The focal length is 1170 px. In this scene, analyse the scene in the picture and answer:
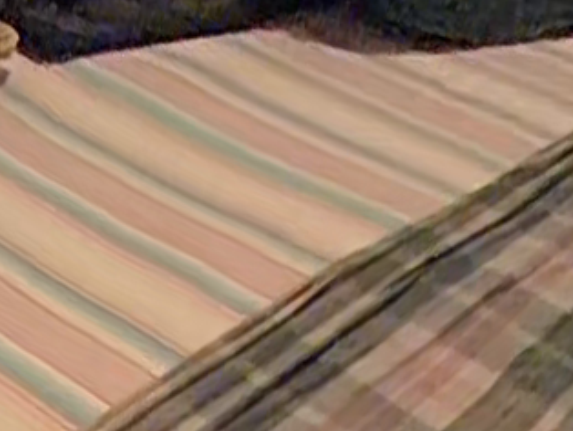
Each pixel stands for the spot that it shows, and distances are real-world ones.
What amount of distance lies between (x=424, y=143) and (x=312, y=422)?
1.204 ft

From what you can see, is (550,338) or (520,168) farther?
(520,168)

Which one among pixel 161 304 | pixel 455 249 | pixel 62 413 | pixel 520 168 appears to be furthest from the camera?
pixel 520 168

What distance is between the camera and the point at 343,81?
3.588 feet

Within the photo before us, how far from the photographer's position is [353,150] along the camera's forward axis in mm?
977

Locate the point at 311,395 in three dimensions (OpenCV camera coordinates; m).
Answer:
(0.015, 0.111, 0.724)

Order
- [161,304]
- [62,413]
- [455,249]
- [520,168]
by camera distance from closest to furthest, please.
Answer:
[62,413], [161,304], [455,249], [520,168]

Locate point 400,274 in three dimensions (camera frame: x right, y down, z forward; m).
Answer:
(0.082, 0.043, 0.854)

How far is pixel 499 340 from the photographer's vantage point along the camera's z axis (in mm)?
816

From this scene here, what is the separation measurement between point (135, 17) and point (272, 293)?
0.61m

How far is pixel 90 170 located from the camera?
0.91 m

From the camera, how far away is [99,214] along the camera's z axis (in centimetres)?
86.7

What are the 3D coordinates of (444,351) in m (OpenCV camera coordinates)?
(0.106, 0.092, 0.796)

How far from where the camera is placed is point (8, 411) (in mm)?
687

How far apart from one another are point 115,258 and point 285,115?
26.6 cm

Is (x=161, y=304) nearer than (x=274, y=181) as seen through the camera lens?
Yes

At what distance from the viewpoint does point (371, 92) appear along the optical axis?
3.601 ft

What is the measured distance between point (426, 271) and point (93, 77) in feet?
1.14

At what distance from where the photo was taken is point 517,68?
1141 mm

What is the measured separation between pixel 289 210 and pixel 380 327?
141 millimetres

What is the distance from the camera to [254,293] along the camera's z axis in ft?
2.72

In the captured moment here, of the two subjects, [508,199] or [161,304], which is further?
[508,199]

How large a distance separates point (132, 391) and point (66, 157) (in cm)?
27.2
